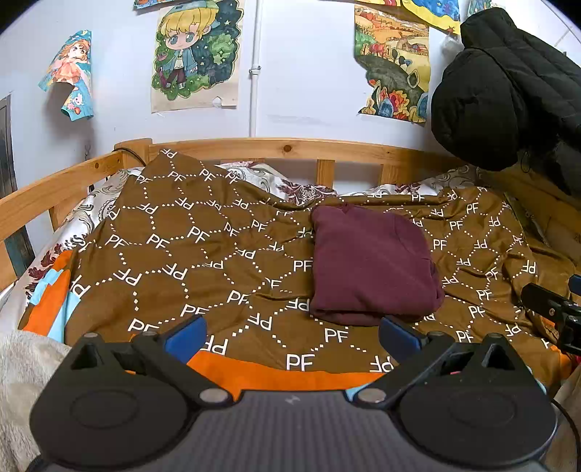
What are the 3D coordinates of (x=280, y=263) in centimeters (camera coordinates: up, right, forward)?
(-2.0, -2.1, 46.2)

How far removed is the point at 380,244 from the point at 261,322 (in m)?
0.228

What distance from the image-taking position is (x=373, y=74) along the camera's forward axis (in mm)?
646

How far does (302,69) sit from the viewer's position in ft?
2.076

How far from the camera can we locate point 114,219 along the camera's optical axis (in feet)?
1.176

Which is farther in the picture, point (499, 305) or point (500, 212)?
point (500, 212)

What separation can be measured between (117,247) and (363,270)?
346mm

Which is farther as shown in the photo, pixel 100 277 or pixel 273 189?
pixel 273 189

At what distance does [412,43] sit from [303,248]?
745mm

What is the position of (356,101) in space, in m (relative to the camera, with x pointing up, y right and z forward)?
(0.439, 0.187, 0.686)

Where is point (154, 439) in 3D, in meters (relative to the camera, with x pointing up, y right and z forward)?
(-0.038, -0.028, 0.039)

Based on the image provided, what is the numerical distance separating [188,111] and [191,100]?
0.110 ft

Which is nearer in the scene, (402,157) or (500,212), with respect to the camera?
(500,212)

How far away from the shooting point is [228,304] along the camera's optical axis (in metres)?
0.362

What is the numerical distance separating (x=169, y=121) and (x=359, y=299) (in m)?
0.697

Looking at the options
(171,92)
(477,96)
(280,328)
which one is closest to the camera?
(280,328)

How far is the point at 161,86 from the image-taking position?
59.8cm

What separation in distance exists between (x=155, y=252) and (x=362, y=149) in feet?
1.935

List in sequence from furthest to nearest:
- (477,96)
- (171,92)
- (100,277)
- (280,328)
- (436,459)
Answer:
(171,92)
(477,96)
(280,328)
(100,277)
(436,459)

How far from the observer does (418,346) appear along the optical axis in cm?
9.2

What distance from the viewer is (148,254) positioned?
339mm

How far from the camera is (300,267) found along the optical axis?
0.460 metres

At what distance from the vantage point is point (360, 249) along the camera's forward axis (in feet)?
1.301
